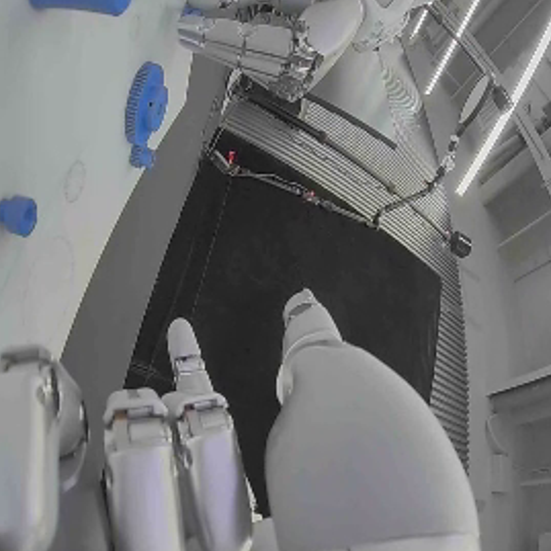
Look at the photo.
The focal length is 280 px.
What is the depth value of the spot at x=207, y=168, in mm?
I'd estimate 1065 millimeters.
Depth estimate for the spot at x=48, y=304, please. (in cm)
That's 15.7 centimeters.
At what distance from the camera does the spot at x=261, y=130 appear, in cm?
I'd say 122.2 centimeters.
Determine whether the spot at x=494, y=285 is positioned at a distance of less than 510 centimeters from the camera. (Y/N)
Y
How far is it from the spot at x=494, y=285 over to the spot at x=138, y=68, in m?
Around 2.905 meters, point to point.
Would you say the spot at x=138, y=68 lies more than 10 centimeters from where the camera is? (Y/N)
Y
